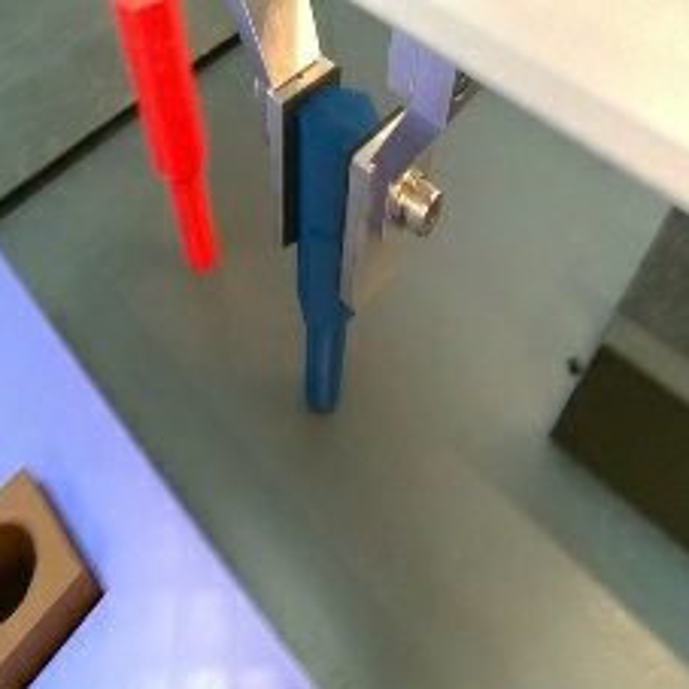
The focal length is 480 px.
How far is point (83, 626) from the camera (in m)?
0.114
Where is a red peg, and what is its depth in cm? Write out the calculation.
Pixel: (171, 122)
Edge pixels: (144, 126), (201, 116)
Size in the image = sqrt((201 - 144)^2 + (126 - 116)^2) = 58 px
Physical size: about 2.3 cm
Depth = focal length * physical size / size in the image = 480 * 2.3 / 58 = 19.0 cm
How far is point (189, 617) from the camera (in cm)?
11.4
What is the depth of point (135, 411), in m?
0.204
